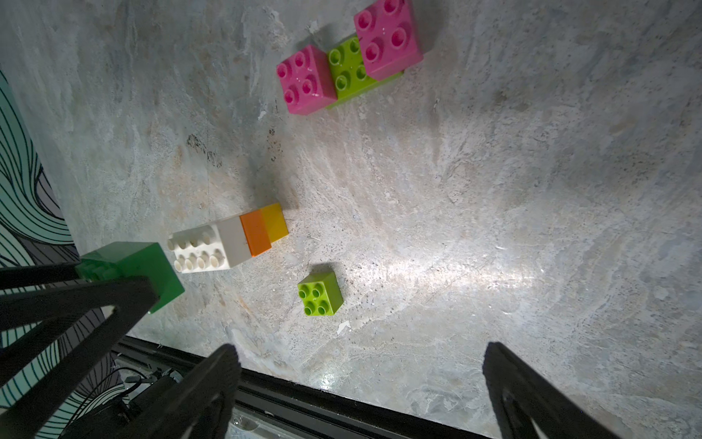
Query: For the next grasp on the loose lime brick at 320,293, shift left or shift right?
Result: Horizontally, the loose lime brick at 320,293 is offset from the gripper to the left.
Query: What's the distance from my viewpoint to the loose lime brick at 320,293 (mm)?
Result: The loose lime brick at 320,293 has a depth from the camera of 218 mm.
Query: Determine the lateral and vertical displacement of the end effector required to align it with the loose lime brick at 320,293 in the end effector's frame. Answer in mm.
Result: The in-plane displacement from the gripper axis to the loose lime brick at 320,293 amounts to 34 mm left and 66 mm down.
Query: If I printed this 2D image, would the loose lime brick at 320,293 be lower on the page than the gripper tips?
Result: No.
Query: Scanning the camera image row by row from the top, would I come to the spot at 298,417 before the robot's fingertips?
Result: No.
